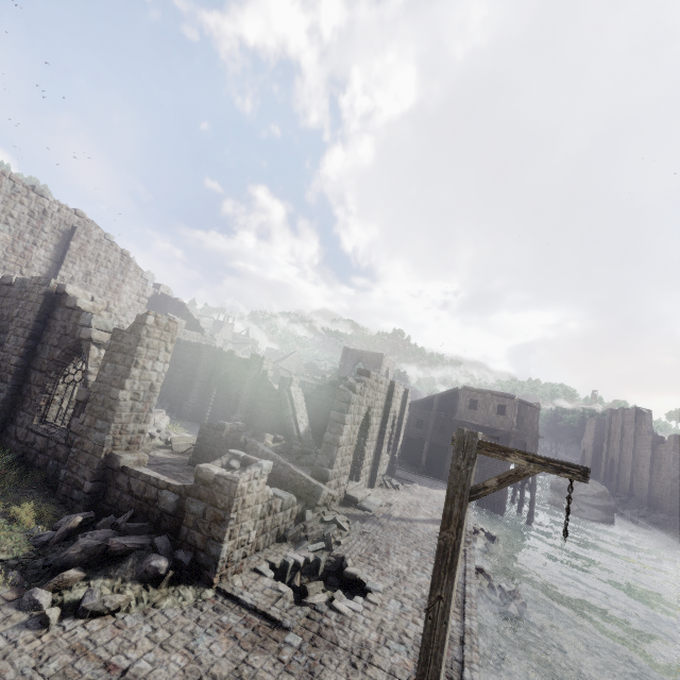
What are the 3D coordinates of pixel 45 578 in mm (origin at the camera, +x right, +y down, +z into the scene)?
(-5799, 4692, 6688)

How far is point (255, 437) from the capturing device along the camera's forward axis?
23.1 meters

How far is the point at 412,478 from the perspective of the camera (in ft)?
87.7

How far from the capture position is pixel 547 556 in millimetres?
21781

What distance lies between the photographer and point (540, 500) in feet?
135

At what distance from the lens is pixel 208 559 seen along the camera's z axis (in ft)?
25.7

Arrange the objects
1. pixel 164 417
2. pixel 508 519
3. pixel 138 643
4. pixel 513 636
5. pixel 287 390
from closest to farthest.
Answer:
1. pixel 138 643
2. pixel 513 636
3. pixel 164 417
4. pixel 287 390
5. pixel 508 519

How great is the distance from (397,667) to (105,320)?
13.0m

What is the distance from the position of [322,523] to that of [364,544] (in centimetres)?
165

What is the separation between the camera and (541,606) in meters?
14.7

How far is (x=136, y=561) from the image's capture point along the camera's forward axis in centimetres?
738

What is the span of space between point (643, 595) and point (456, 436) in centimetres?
2552

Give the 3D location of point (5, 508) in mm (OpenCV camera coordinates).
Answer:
(-8492, 4280, 8641)

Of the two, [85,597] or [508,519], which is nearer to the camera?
[85,597]

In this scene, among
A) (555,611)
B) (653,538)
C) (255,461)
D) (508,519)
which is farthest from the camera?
(653,538)

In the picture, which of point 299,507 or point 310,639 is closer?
point 310,639

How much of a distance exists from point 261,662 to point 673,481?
169 ft

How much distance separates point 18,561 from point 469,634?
33.1 ft

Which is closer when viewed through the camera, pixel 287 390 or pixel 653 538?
pixel 287 390

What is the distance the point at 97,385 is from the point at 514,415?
3021 centimetres

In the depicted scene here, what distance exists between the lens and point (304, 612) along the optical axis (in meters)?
7.56

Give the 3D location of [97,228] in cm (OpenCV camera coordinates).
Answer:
(-1650, -755, 2311)

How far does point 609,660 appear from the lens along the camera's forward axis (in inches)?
479
